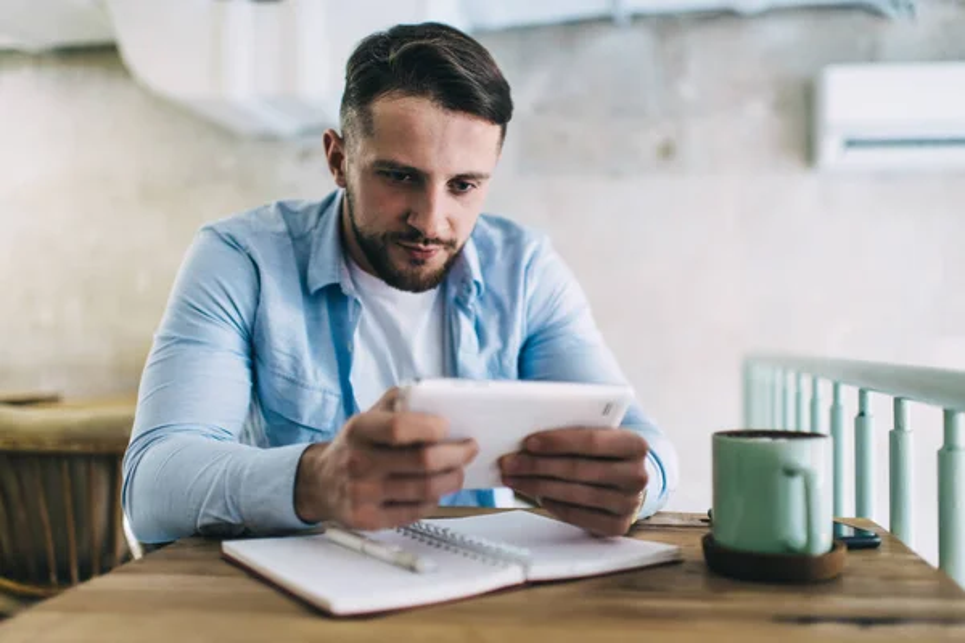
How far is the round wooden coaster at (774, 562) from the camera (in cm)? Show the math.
Edge pixels: (703, 556), (845, 564)
Actual size across the view: about 11.9 cm
Apparent size = sqrt((845 - 703)^2 + (564 - 556)^2) = 142 px
Focal length: about 890 px
Distance = focal length * actual size / apparent size = 890 * 11.9 / 142 = 74.6 cm
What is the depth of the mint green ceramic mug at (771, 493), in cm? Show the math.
Edge pixels: (771, 429), (771, 554)
Actual size across the view: about 10.4 cm
Apparent size = 554 - 429 = 125 px
Distance = focal length * actual size / apparent size = 890 * 10.4 / 125 = 74.0 cm
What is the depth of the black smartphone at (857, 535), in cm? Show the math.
Edge pixels: (833, 532), (880, 545)
Actual size across the view: about 4.8 cm
Apparent size = sqrt((880 - 833)^2 + (545 - 532)^2) = 49 px
Distance = focal length * actual size / apparent size = 890 * 4.8 / 49 = 87.2 cm
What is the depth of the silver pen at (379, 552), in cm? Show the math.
Edge pixels: (325, 529), (432, 569)
Actual size across the view: about 10.1 cm
Apparent size = sqrt((432 - 325)^2 + (569 - 529)^2) = 114 px
Distance = focal length * actual size / apparent size = 890 * 10.1 / 114 = 78.9 cm
